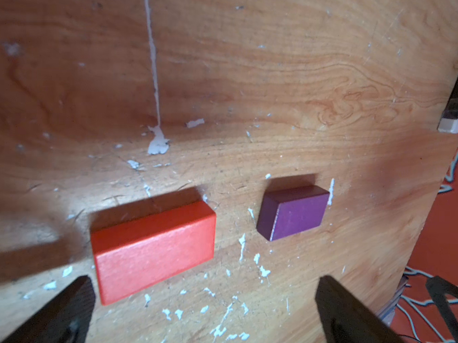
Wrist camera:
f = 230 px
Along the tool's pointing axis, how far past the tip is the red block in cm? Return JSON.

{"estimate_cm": 1.5}

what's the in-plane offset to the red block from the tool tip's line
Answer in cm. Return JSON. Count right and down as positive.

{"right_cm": -2.4, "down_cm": -0.3}

